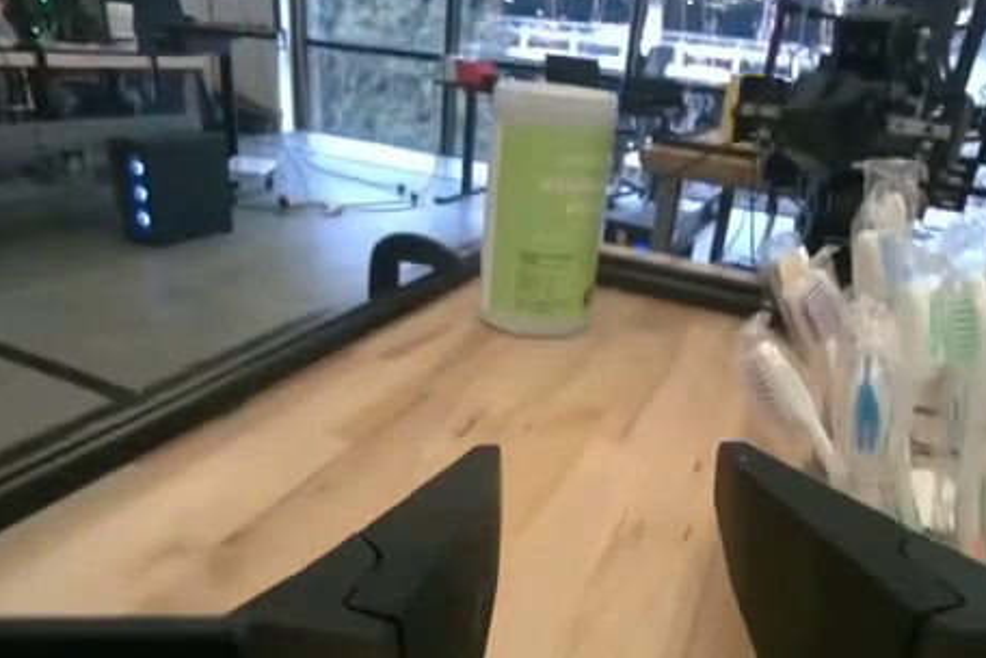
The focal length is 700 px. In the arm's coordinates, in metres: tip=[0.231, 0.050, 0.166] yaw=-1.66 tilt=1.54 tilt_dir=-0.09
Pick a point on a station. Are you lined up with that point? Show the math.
Station: at (917, 416)
Spot straight below the gripper: below the image
Error right in the image ≈ 0.114 m
Error up in the image ≈ 0.112 m
Image right, in the arm's axes = (cos(yaw), sin(yaw)) = (cos(-1.66), sin(-1.66)) = (-0.089, -0.996)
Image up, in the arm's axes = (-sin(yaw), cos(yaw)) = (0.996, -0.089)
Move = error right · image right + error up · image up = 0.114 · (-0.089, -0.996) + 0.112 · (0.996, -0.089) = (0.101, -0.124) m
Target = tip + move = (0.231, 0.050) + (0.101, -0.124) = (0.332, -0.074) m
Distance to move = √(0.101² + (-0.124)²) = 0.160 m
Lined up (within 0.02 m)? 0.160 ≥ 0.02, so no
